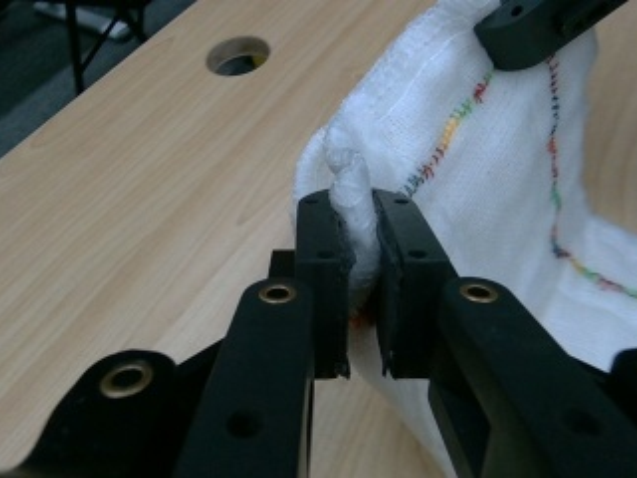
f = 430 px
<question>Does the cloth at column 500, row 170 appear closer to the camera than the spot at pixel column 444, row 160 in this picture?</question>
<answer>no</answer>
<question>Checking: how far is the spot at pixel column 18, row 379 from my camera right now? Answer in a sentence.</question>
<answer>It's 8.1 inches away.</answer>
<question>Tell me how far into the scene the spot at pixel column 66, row 58 sits, measured from the camera. Answer in a sentence.</question>
<answer>The spot at pixel column 66, row 58 sits about 62.1 inches away.</answer>
<question>How far away does the spot at pixel column 407, row 345 sit from the point where this was shot? Tell me briefly.</question>
<answer>Maybe 3.3 inches.</answer>
<question>Quick one: depth of the spot at pixel column 249, row 419? Tell me briefly.</question>
<answer>Close to 2.1 inches.</answer>
